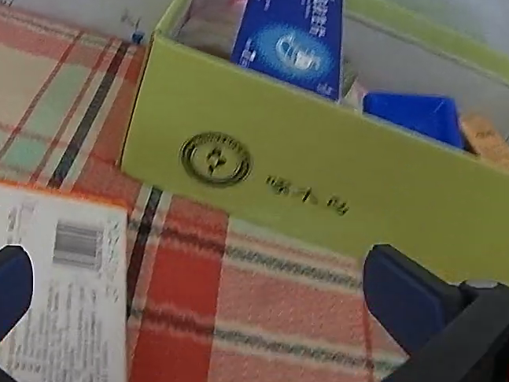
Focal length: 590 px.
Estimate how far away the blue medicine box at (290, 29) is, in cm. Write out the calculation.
Actual size ≈ 5.6 cm
Endpoints: (242, 14), (342, 47)
Apparent size = √((342 - 242)² + (47 - 14)²) = 105 px
Depth = focal length · actual size / apparent size = 590 · 5.6 / 105 = 31.5 cm
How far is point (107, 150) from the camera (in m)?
0.322
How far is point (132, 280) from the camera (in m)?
0.261
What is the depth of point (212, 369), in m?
0.236
